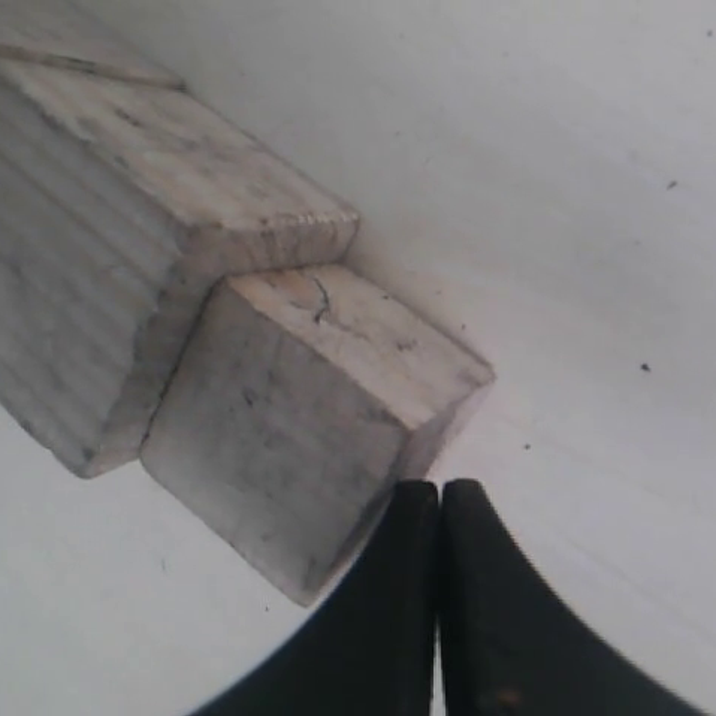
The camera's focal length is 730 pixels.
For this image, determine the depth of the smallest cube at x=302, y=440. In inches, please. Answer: Approximately 4.3 in.
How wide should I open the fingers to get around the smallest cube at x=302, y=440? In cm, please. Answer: Somewhere near 3.9 cm.
